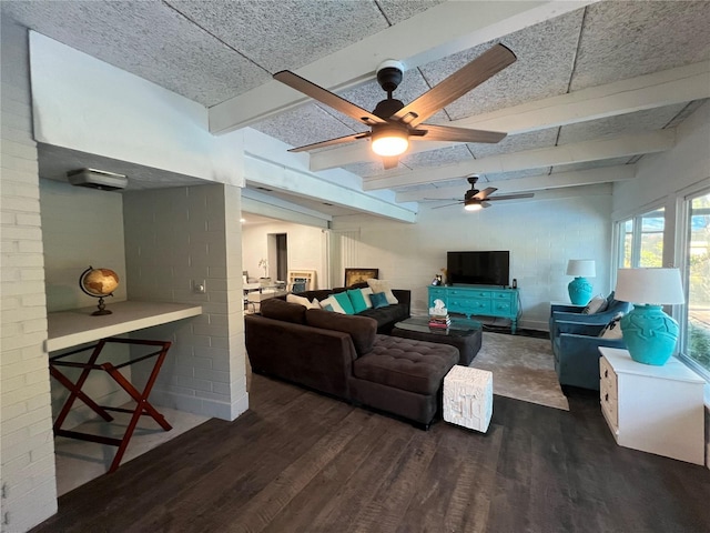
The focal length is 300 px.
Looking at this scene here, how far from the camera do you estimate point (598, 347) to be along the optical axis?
2891 millimetres

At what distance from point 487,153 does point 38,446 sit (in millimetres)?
4494

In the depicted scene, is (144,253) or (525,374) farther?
(525,374)

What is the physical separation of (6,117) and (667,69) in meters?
3.88

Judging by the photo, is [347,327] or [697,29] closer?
[697,29]

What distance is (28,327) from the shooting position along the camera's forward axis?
158cm

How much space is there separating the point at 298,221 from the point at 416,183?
3.04 m

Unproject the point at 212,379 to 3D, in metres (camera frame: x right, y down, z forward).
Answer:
(-1.30, 1.02, 2.68)

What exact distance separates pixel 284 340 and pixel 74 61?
8.70ft

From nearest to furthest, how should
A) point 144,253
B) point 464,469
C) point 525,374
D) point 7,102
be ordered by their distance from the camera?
point 7,102 → point 464,469 → point 144,253 → point 525,374

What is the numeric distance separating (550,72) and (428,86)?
2.59 ft

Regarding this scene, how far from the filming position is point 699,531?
5.08 feet

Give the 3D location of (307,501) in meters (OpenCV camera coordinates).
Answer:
(-0.28, 1.41, 1.77)

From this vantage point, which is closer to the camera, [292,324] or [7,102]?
[7,102]

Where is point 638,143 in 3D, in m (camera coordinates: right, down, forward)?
(2.89, -1.25, 3.01)

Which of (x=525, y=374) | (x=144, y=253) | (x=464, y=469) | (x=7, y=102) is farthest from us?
(x=525, y=374)

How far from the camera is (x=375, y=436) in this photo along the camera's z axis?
238cm

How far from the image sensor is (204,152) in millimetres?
2367

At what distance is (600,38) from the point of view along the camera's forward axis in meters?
1.63

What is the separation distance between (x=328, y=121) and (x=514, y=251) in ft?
15.4

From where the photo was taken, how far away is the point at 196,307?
2645mm

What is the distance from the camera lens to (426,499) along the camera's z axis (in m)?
1.77

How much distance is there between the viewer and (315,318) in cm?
317
